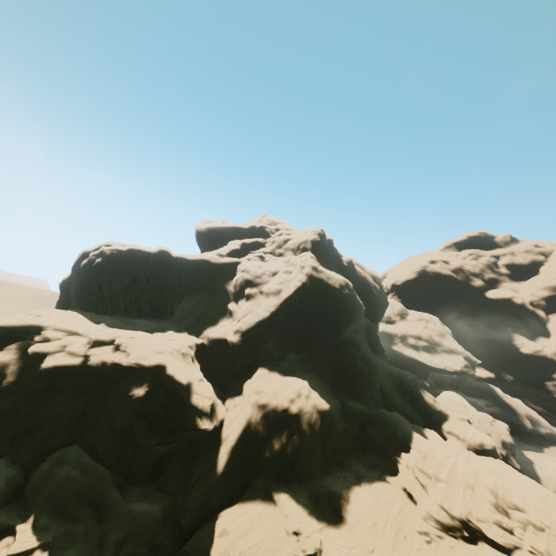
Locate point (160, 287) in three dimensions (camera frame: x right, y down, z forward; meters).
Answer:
(-19.94, 1.69, 47.09)

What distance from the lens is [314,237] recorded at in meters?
54.5

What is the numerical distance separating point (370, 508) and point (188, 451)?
17.4m

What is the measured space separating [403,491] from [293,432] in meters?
10.7

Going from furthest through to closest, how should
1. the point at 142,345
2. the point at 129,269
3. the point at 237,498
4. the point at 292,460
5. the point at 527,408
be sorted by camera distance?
the point at 527,408
the point at 129,269
the point at 142,345
the point at 292,460
the point at 237,498

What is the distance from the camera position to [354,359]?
40.6 meters

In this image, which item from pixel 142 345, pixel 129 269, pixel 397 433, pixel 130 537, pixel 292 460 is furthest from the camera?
pixel 129 269

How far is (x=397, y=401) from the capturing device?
43.1m

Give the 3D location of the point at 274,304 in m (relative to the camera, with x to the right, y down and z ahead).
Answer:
(-0.43, 3.74, 39.28)

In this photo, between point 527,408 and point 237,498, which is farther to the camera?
point 527,408

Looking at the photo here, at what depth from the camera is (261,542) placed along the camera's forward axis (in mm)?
19469

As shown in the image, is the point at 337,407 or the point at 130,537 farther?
the point at 337,407

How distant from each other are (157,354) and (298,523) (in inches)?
715

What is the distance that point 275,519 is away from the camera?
2102cm

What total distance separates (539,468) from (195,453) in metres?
69.2

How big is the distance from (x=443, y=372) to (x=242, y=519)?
75.3 metres

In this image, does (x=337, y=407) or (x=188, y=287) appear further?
(x=188, y=287)

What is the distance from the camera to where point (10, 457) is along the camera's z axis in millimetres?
22594

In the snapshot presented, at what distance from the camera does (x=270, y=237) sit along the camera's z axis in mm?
62281

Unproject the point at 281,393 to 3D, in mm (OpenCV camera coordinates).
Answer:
(313, 11840, 28594)

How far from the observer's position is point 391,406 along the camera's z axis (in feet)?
138

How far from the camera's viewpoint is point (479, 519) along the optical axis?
21.1m

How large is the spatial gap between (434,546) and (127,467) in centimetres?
2536
